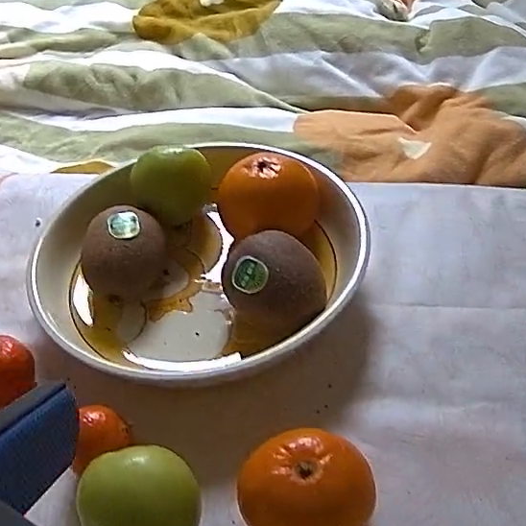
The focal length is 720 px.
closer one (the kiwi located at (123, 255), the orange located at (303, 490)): orange
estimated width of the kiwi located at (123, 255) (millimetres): 52
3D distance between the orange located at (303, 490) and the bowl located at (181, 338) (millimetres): 142
